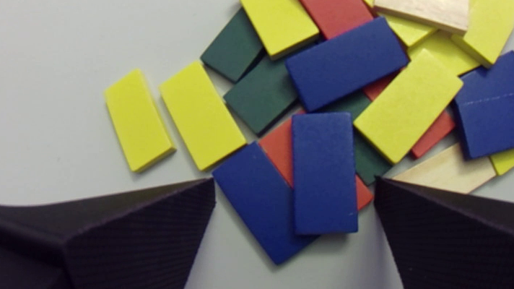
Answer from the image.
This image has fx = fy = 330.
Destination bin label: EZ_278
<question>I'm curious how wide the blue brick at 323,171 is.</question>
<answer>To fit around the blue brick at 323,171, the fingers should spread 2.1 cm.</answer>
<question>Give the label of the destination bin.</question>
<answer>EZ_278</answer>
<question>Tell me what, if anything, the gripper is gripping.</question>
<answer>The gripper doesn't appear to be gripping anything.</answer>
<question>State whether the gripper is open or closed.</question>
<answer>The gripper is open.</answer>
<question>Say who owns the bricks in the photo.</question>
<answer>I can't tell from the photo who owns the bricks.</answer>
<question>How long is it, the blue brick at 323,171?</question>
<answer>The estimate for the length of the blue brick at 323,171 is 4.2 cm.</answer>
